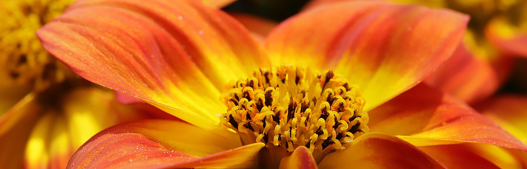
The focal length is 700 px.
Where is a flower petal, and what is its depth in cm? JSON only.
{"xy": [180, 136], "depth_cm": 4.8}
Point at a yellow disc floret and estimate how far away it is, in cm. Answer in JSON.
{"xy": [295, 109], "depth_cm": 4.9}
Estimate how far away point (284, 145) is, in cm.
4.7
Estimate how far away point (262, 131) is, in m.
0.048
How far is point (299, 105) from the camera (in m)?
0.049
